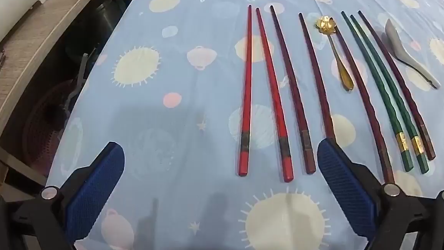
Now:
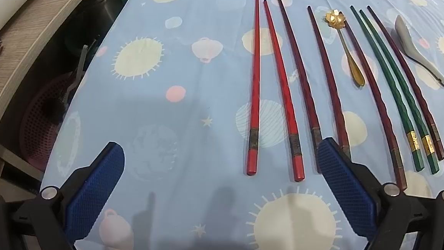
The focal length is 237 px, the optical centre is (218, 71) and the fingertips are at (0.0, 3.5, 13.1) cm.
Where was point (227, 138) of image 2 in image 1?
[220, 141]
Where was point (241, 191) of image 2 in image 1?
[234, 191]
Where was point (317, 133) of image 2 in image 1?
[305, 135]
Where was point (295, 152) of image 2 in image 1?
[285, 154]
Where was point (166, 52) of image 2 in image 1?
[163, 60]
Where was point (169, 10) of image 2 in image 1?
[166, 19]
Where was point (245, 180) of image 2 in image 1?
[237, 180]
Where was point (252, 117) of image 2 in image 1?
[243, 121]
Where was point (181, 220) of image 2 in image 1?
[178, 217]
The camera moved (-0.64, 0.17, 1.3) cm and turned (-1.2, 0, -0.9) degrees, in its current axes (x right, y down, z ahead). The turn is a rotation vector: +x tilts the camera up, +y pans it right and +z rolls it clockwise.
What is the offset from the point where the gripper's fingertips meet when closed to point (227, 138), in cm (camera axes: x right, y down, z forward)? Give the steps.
Match in image 1: (220, 141)
Lens distortion: small
With the camera's turn undone = (220, 141) rotated by (1.2, 0, 0.9) degrees = (219, 136)
Shift in x = 219 − 227 = -8 px, too small to triangulate
Depth ≈ 19.5 cm
Right of the camera = (x − centre x) × depth ÷ focal length = (227 − 218) × 19.5 ÷ 237 = 0.7 cm
Down from the camera = (y − centre y) × depth ÷ focal length = (138 − 71) × 19.5 ÷ 237 = 5.5 cm
From the fingertips = (right, down, depth) − fingertips = (0.7, 5.5, 19.5) − (0.0, 3.5, 13.1) = (0.7, 2.0, 6.4) cm
Is that point where the fingertips would close? no
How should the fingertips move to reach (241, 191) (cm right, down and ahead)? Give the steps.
Match in image 1: (234, 191)
Lens distortion: too large to triangulate
Depth ≈ 16.3 cm
Right of the camera ≈ 1.7 cm
Down from the camera ≈ 9.1 cm
From the fingertips = (right, down, depth) − fingertips = (1.7, 9.1, 16.3) − (0.0, 3.5, 13.1) = (1.7, 5.6, 3.2) cm
Is that point where the fingertips would close? no
